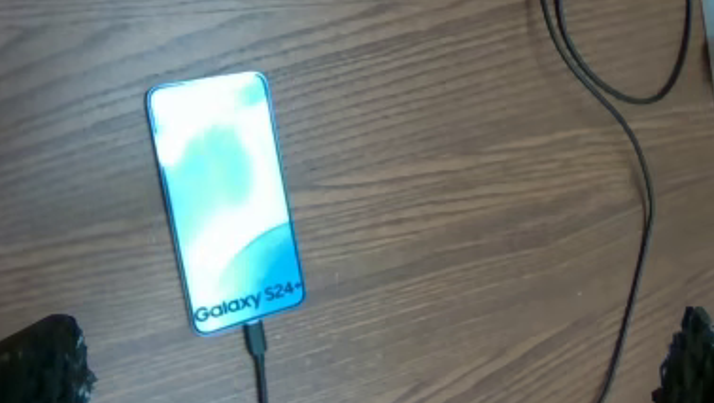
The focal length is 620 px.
(1) Moving the phone which way, left or right, would make it more off-centre in the picture?
Solution: left
(2) Should a centred tool travel away from or towards the right side of the frame to grab the phone?
Solution: away from
